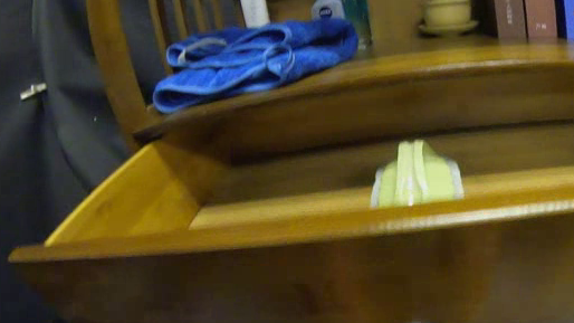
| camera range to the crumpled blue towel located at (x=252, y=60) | 33 centimetres. |
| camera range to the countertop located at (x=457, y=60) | 26 centimetres. |
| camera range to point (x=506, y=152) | 30 centimetres. |
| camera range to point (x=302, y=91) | 29 centimetres. |
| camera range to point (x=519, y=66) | 23 centimetres. |
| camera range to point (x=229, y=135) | 46 centimetres. |
